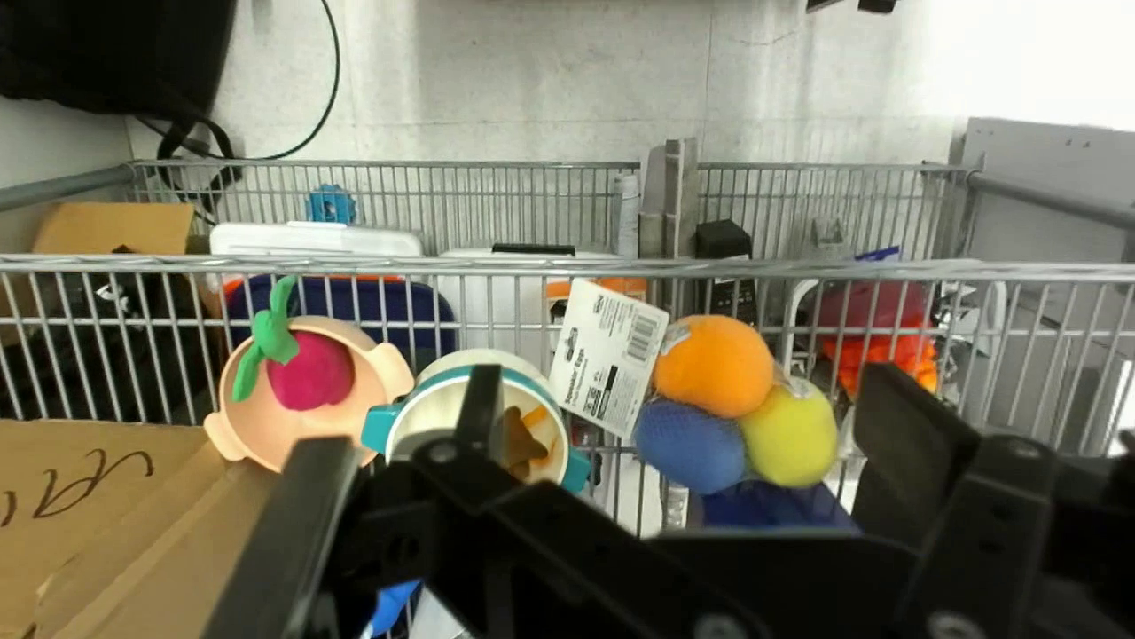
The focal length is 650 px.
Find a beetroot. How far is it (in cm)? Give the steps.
Pixel: (311, 372)
Edges: (302, 331), (317, 407)
Size in pixels = sqrt((317 - 302)**2 + (407 - 331)**2) = 77 px
Physical size ~ 5.3 cm
Distance = focal length * physical size / size in pixels = 650 * 5.3 / 77 = 44.7 cm
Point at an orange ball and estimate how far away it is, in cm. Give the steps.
Pixel: (715, 365)
Edges: (667, 346), (776, 385)
Size in pixels = sqrt((776 - 667)**2 + (385 - 346)**2) = 116 px
Physical size ~ 8.1 cm
Distance = focal length * physical size / size in pixels = 650 * 8.1 / 116 = 45.4 cm
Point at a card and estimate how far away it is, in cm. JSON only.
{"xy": [607, 351], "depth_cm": 46.7}
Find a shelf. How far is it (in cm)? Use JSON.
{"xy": [497, 264], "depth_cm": 49.0}
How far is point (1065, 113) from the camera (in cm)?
106.3
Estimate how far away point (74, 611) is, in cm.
34.2
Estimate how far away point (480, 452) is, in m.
0.121
